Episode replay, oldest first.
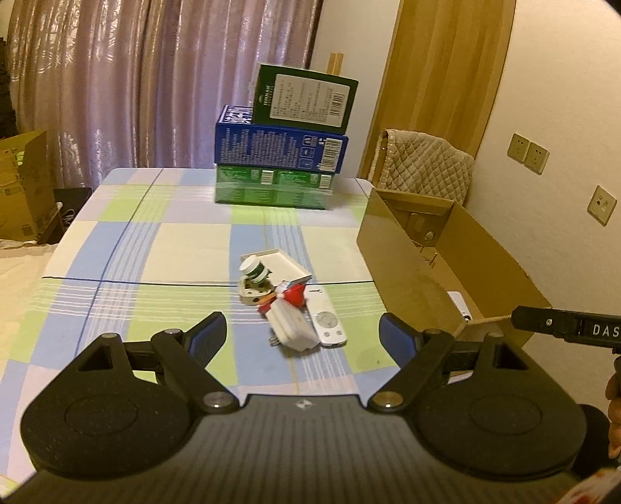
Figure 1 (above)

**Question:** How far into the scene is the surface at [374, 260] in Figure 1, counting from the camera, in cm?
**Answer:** 51.6

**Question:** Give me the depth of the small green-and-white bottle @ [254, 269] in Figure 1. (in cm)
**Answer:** 40.2

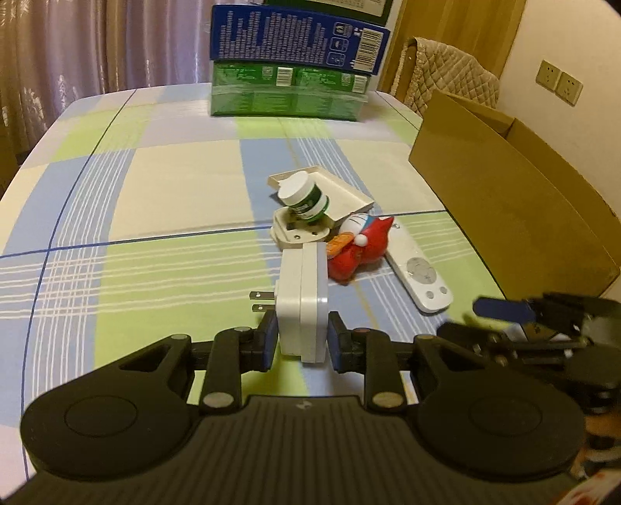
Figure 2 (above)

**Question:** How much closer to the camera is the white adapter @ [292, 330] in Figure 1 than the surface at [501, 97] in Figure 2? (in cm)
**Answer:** 42.4

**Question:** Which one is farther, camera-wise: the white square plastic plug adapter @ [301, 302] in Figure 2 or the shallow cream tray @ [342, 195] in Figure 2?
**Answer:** shallow cream tray

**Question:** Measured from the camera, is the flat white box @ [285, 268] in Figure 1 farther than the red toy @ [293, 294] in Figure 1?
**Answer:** yep

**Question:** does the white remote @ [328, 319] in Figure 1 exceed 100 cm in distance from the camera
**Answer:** nope

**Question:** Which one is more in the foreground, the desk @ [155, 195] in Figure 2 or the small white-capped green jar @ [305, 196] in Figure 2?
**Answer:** small white-capped green jar

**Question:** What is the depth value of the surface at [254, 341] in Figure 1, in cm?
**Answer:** 36.9

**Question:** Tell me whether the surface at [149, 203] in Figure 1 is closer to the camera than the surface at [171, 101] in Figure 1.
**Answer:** yep

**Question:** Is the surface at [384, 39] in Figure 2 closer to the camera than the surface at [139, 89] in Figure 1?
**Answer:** yep

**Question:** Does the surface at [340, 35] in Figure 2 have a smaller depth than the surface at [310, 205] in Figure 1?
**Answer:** yep

